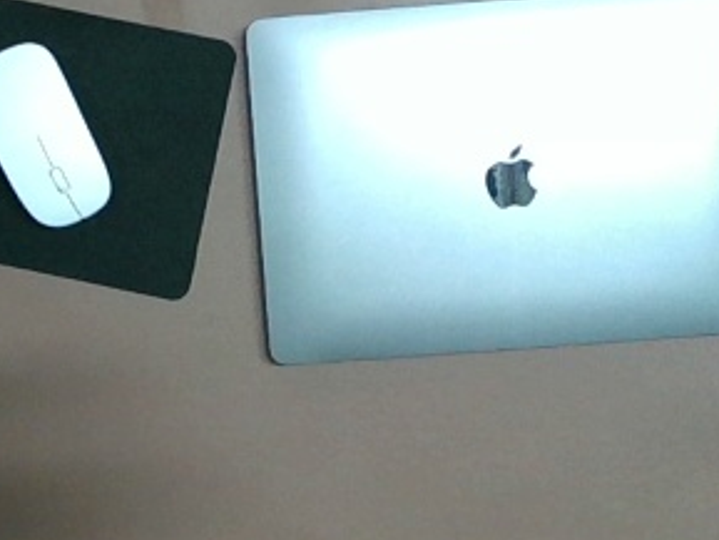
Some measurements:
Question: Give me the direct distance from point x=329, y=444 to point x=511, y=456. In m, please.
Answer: 0.114m

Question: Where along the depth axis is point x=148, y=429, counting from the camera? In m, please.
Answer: 0.599m

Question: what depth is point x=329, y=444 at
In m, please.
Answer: 0.612m

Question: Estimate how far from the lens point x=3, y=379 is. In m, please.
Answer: 0.587m

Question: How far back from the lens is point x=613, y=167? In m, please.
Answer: 0.605m

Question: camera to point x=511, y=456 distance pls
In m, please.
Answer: 0.624m

